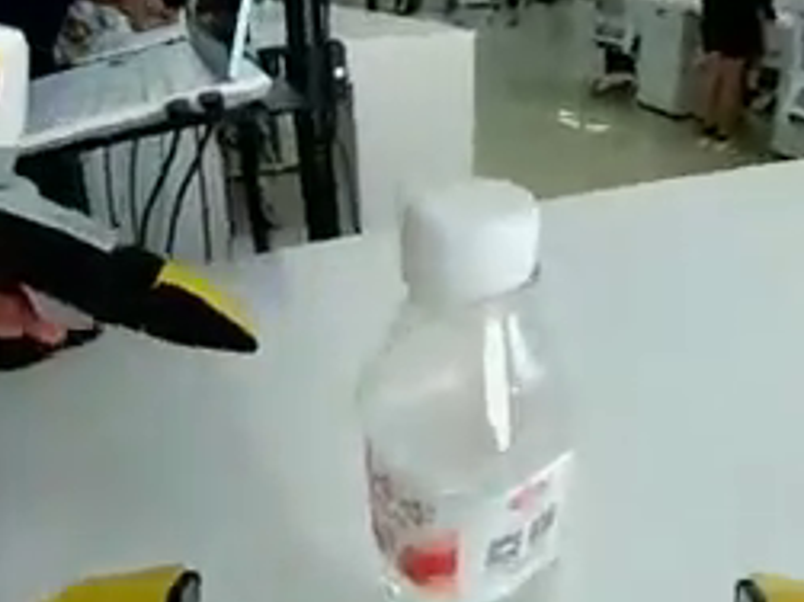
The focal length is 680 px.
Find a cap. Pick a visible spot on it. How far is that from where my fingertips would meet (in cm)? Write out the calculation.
Where the fingertips would meet: pixel (514, 565), depth ≈ 12.8 cm
Cap: pixel (472, 232), depth ≈ 14.5 cm
Forward = object depth − fingertip depth = 14.5 − 12.8 = 1.7 cm
Right of the fingertips ≈ -0.8 cm
Down from the fingertips ≈ -6.8 cm
Straight-line distance = √(forward² + right² + down²) = √(1.7² + (-0.8)² + (-6.8)²) = 7.1 cm
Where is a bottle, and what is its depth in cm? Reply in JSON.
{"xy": [466, 414], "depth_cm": 16.0}
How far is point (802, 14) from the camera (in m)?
2.489
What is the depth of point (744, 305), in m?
0.470
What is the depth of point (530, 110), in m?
4.034
